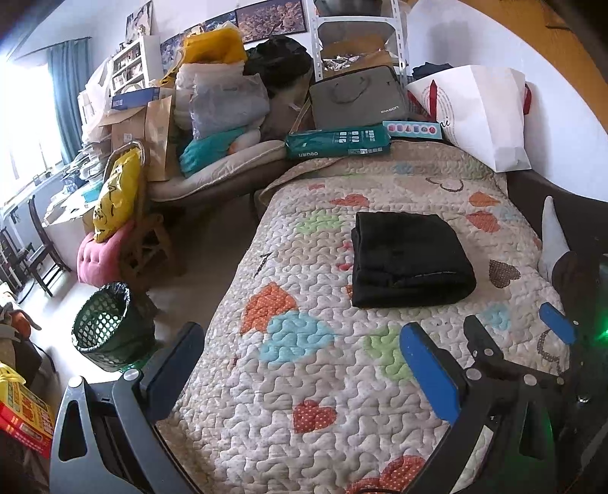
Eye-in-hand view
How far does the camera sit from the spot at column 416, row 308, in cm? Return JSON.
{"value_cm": 30.1}
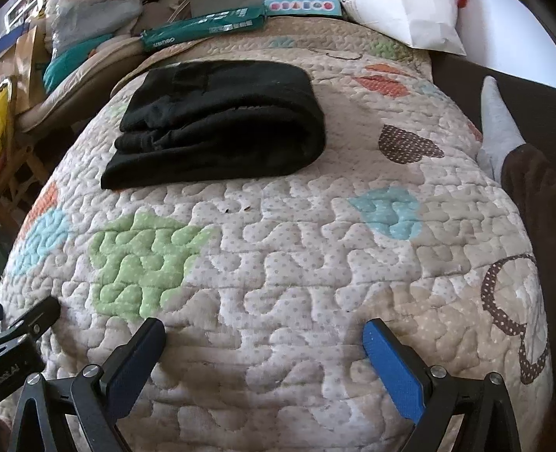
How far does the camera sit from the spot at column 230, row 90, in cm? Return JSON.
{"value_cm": 16.5}
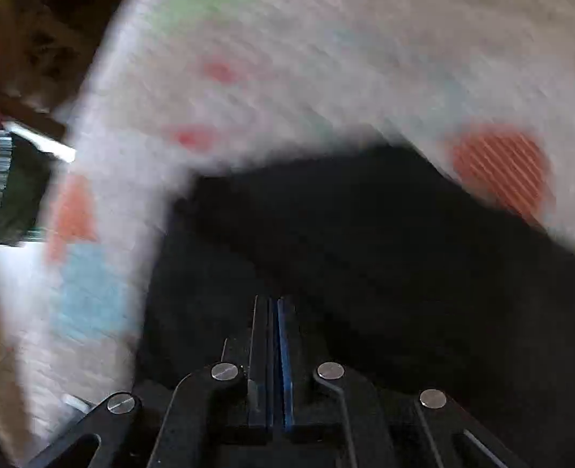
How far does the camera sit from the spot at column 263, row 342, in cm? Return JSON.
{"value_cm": 9.4}
